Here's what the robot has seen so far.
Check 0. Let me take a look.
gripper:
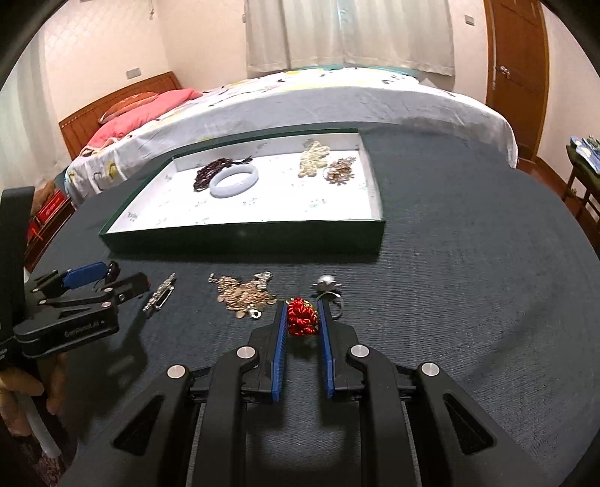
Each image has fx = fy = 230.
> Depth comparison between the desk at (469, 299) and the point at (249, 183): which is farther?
the point at (249, 183)
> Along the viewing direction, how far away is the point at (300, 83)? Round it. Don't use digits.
fifty-nine centimetres
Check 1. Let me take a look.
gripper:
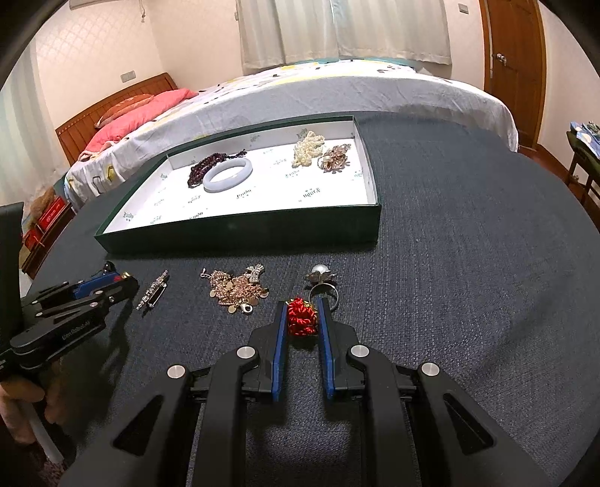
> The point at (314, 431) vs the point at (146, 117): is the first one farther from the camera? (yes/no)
no
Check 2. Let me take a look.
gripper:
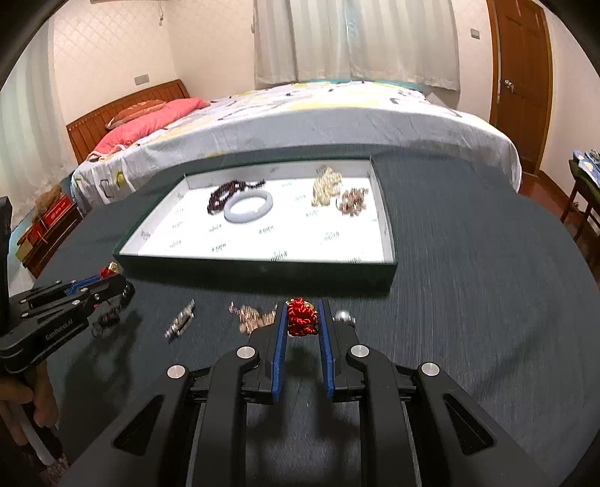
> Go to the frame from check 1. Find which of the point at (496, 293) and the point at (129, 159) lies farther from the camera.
the point at (129, 159)
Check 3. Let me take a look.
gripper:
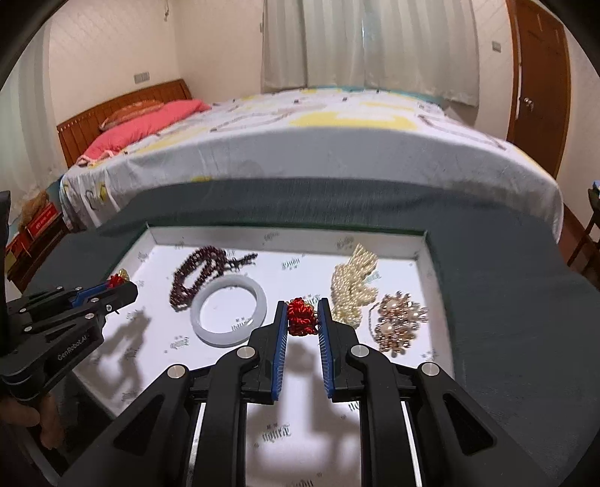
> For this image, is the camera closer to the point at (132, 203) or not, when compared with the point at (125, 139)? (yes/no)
yes
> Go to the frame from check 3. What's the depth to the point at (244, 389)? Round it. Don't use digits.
six centimetres
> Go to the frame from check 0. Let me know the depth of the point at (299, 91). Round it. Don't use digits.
forty-five centimetres
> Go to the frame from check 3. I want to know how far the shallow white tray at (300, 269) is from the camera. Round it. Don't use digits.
twenty-two centimetres
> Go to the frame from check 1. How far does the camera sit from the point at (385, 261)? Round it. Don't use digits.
sixteen centimetres
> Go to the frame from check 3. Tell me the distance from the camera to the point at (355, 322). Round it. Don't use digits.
seventeen centimetres
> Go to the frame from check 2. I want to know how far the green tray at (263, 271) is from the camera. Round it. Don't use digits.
nineteen centimetres
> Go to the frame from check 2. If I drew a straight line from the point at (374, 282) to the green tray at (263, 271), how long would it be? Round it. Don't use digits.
nine centimetres
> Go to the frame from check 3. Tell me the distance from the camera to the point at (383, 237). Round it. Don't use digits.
twenty centimetres
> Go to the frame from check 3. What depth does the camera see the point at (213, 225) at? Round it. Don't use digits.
twenty-four centimetres
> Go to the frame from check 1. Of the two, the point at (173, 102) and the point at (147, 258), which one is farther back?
the point at (173, 102)
